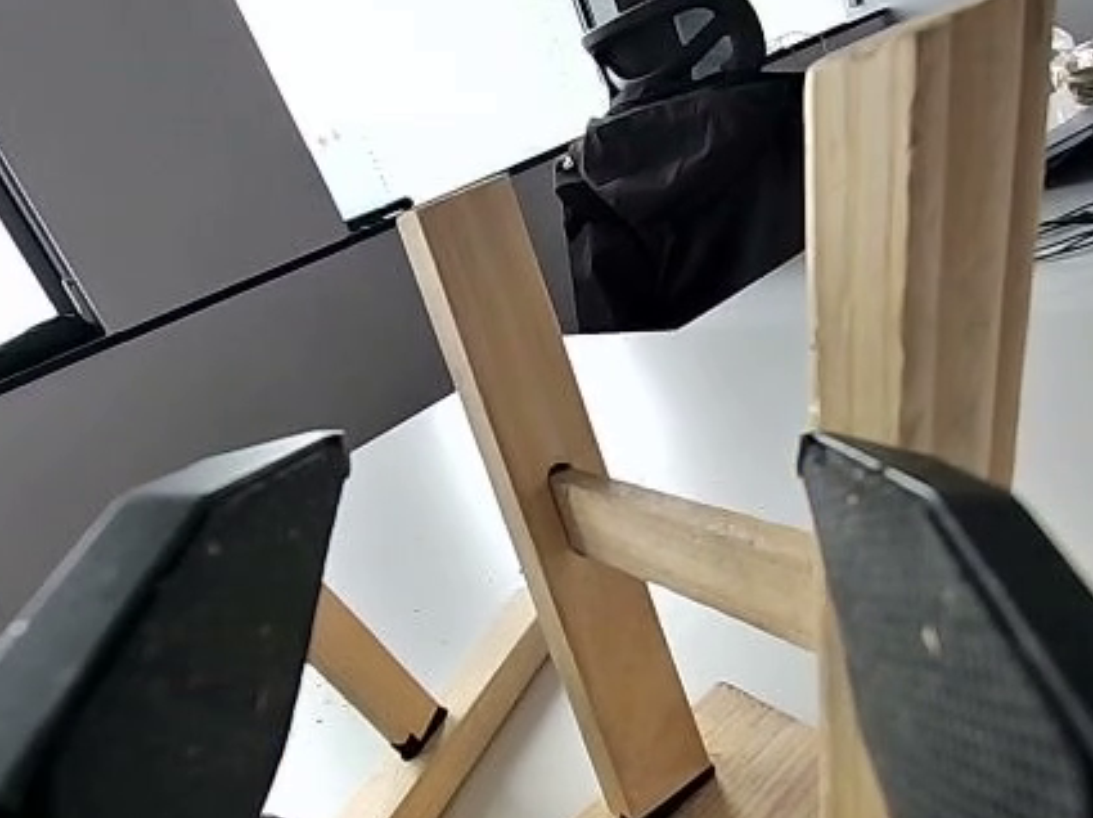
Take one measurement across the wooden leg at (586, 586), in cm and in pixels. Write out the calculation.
Physical size ≈ 21.4 cm
Opposite edges: (453, 200), (664, 813)
Apparent size = √((664 - 453)² + (813 - 200)²) = 648 px
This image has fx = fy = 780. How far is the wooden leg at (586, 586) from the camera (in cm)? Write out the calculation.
Distance from the camera = focal length · physical size / apparent size = 780 · 21.4 / 648 = 25.8 cm
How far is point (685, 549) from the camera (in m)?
0.21
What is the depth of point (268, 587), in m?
0.08
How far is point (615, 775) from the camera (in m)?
0.26
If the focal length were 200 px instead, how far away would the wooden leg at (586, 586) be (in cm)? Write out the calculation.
Distance from the camera = focal length · physical size / apparent size = 200 · 21.4 / 648 = 6.6 cm
